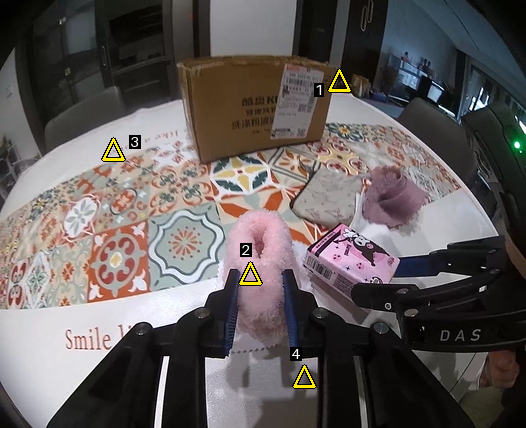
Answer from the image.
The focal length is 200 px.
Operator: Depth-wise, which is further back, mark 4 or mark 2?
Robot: mark 4
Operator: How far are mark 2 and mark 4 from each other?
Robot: 0.112 m
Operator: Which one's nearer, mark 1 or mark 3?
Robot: mark 3
